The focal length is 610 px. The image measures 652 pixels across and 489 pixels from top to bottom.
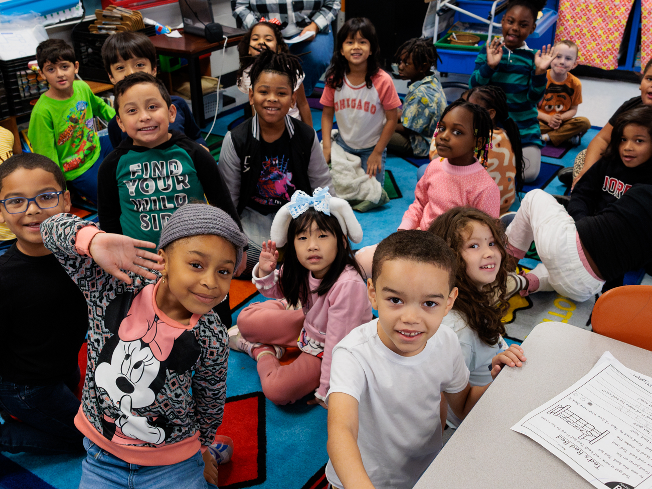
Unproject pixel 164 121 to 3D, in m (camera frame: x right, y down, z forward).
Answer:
(-0.54, -0.41, 2.00)

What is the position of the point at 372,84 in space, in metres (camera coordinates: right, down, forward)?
(0.26, -0.89, 3.38)

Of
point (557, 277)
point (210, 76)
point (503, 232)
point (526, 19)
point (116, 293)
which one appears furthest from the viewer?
point (210, 76)

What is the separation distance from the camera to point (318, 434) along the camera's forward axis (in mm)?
1911

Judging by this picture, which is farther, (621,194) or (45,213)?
(621,194)

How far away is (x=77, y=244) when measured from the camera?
48.4 inches

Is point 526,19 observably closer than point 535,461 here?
No

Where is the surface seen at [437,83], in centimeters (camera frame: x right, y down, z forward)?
(69, -100, 381)

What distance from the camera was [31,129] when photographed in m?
2.88

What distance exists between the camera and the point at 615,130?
8.15ft

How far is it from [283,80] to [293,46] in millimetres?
2003

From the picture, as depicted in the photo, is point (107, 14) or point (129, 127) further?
point (107, 14)

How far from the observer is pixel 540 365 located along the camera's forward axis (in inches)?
51.7

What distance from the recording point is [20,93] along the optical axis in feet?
11.3

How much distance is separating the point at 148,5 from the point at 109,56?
195cm

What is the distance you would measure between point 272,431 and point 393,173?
7.55ft

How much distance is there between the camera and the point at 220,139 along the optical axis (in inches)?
166

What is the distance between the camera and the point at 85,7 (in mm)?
4139

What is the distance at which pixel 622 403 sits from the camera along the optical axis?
3.95ft

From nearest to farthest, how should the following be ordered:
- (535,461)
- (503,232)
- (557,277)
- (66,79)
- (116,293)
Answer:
(535,461) → (116,293) → (503,232) → (557,277) → (66,79)

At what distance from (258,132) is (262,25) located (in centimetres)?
110

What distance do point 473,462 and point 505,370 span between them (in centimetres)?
29

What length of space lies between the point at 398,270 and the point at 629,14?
5.63m
